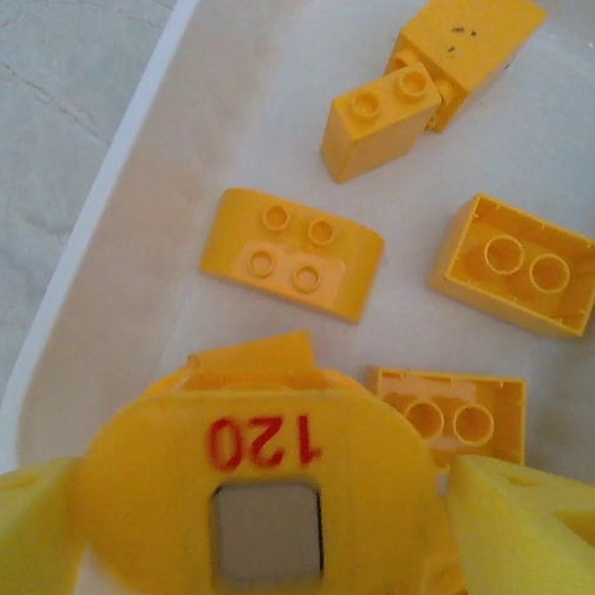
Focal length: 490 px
Should you shift left or right to be lined up with the yellow brick at (377, 120)? Reply in plain English.
To bring the tool in line with the yellow brick at (377, 120), nudge it right.
Should you shift left or right to be lined up with the white tray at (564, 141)? Reply in plain English.
To bring the tool in line with the white tray, nudge it right.
quick one: wrist camera frame, up or down for the fingers to point at the yellow brick at (377, 120)
Reply in plain English.
To point right at the yellow brick at (377, 120), the image-frame shift for the gripper is up.
Compute the depth of the yellow brick at (377, 120) in camera coordinates. Reply in plain English.
In camera coordinates, the yellow brick at (377, 120) has a depth of 14.8 centimeters.
Along the direction of approach, how far does the white tray lie ahead of the tips? Reply in plain English.
Measured along the approach axis, the fingertips are short of the white tray by 12.2 centimeters.
